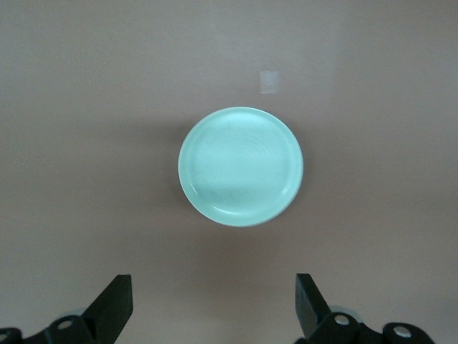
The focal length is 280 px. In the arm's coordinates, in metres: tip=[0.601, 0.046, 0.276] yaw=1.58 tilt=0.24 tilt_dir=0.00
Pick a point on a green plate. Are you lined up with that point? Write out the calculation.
Green plate: pixel (240, 161)
Where the gripper would land: (224, 157)
Error right in the picture ≈ 0.025 m
Error up in the picture ≈ -0.007 m
Picture right, in the arm's axes = (cos(yaw), sin(yaw)) = (cos(1.58), sin(1.58)) = (-0.009, 1.000)
Picture up, in the arm's axes = (-sin(yaw), cos(yaw)) = (-1.000, -0.009)
Move = error right × picture right + error up × picture up = 0.025 × (-0.009, 1.000) + (-0.007) × (-1.000, -0.009) = (0.007, 0.025) m
Goal = tip + move = (0.601, 0.046) + (0.007, 0.025) = (0.608, 0.071) m
Length of the move = √(0.007² + 0.025²) = 0.026 m
Lined up (within 0.02 m)? 0.026 ≥ 0.02, so no
